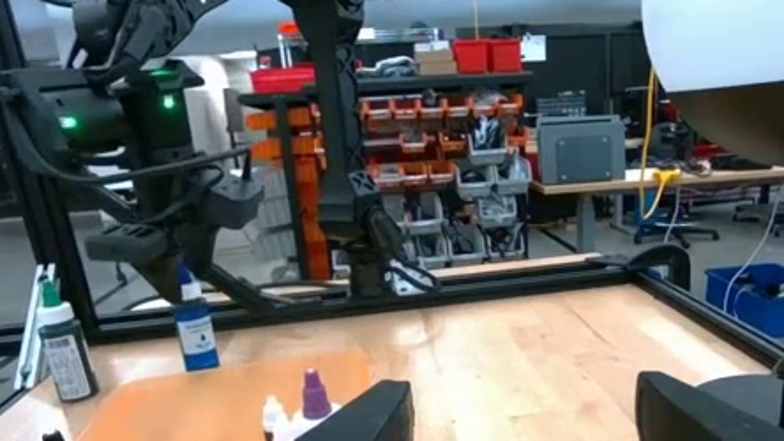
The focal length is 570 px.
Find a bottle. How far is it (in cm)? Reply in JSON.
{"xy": [59, 328], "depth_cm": 53.8}
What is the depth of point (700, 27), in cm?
29.3
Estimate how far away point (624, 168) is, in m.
2.375
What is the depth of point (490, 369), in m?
0.570
